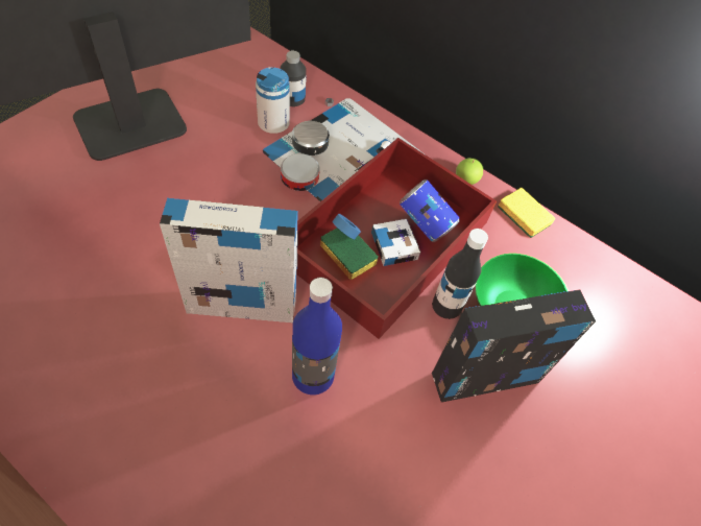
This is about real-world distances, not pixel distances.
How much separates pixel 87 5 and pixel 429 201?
741 millimetres

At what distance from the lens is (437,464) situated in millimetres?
970

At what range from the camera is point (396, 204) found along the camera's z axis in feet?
4.169

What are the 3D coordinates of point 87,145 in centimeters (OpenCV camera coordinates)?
(-57.8, -25.7, 127.7)

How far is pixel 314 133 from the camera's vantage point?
4.343 feet

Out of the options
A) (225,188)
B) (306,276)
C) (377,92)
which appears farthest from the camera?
(377,92)

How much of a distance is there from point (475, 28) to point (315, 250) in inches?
27.10

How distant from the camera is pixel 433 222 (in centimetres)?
116.4

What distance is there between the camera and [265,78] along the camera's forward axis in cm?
126.1

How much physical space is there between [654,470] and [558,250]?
0.460 meters

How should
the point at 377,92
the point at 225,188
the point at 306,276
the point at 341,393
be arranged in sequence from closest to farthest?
the point at 341,393, the point at 306,276, the point at 225,188, the point at 377,92

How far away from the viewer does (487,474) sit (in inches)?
38.12

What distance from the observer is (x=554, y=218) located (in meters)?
1.260

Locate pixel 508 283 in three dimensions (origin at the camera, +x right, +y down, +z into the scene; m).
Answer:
(0.319, 0.041, 1.176)

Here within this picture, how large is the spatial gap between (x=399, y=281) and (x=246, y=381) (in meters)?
0.356

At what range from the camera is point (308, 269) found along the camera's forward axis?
43.38 inches

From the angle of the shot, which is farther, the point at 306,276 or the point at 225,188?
the point at 225,188

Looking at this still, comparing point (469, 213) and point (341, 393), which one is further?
point (469, 213)

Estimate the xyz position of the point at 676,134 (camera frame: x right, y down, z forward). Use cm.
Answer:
(69.8, -27.6, 124.5)

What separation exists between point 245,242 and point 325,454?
37.6 cm

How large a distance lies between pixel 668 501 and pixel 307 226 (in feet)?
2.623

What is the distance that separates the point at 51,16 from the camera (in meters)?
1.062
